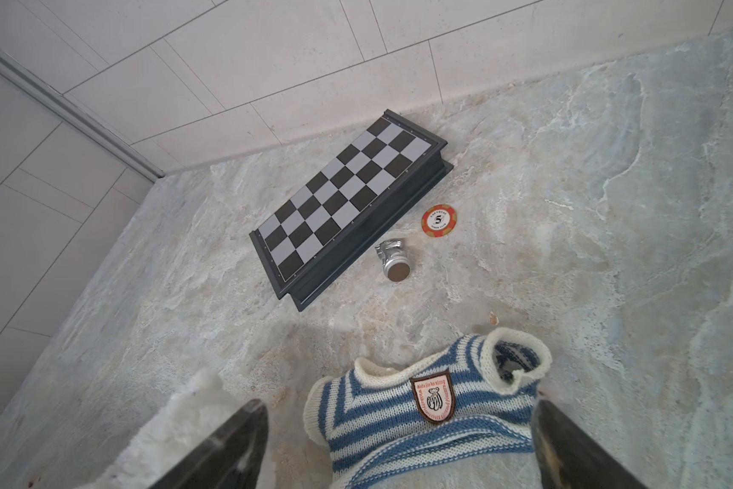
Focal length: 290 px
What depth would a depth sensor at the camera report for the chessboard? It's 34.2 centimeters away.
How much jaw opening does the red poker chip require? I'd estimate 3.9 centimeters.
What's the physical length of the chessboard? Estimated 24.6 centimeters.
